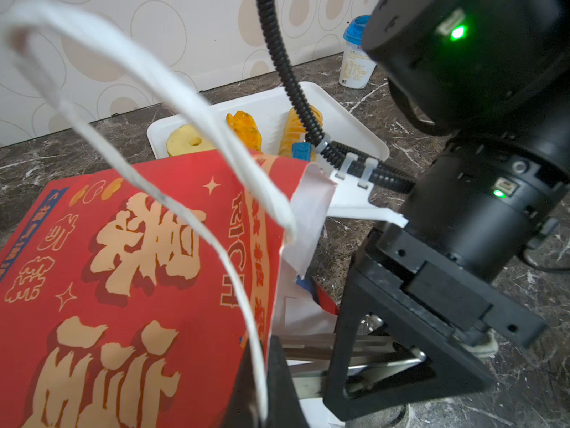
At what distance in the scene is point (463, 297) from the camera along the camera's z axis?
10.6cm

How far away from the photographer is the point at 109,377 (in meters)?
0.110

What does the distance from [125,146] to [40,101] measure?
17.4cm

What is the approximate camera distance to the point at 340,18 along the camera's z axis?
2.165 ft

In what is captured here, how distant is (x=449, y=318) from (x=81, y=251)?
221 millimetres

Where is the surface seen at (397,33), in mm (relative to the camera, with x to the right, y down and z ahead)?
(46, -70, 104)

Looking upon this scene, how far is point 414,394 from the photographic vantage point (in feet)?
0.400

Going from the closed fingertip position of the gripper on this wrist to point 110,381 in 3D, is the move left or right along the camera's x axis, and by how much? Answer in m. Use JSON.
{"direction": "left", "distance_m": 0.076}

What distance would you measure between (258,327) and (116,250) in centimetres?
12.7

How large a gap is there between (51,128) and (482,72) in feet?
2.056

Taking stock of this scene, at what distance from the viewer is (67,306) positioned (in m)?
0.136

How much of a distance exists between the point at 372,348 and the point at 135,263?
0.503 ft

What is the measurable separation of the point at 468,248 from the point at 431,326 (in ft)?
0.133

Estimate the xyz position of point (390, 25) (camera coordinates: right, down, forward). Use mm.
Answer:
(47, -79, 112)

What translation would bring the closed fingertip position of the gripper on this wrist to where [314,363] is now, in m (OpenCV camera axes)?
(0.028, 0.038, 0.062)

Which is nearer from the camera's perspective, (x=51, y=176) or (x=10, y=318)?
(x=10, y=318)

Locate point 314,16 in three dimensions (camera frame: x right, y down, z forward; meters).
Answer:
(0.070, -0.463, 0.610)

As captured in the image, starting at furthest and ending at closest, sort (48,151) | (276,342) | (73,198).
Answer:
(48,151), (73,198), (276,342)

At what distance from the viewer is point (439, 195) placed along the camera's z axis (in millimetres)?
136

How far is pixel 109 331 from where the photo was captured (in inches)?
4.82

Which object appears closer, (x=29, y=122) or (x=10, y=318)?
(x=10, y=318)

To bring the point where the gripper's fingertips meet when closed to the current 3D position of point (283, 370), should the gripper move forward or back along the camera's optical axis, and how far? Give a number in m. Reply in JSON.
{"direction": "back", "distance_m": 0.018}

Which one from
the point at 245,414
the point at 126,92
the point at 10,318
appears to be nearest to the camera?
the point at 245,414

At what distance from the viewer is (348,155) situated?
0.170m

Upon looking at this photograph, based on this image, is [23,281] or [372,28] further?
[23,281]

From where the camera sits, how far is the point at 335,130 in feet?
1.588

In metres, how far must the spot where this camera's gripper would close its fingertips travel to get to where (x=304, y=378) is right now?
0.075
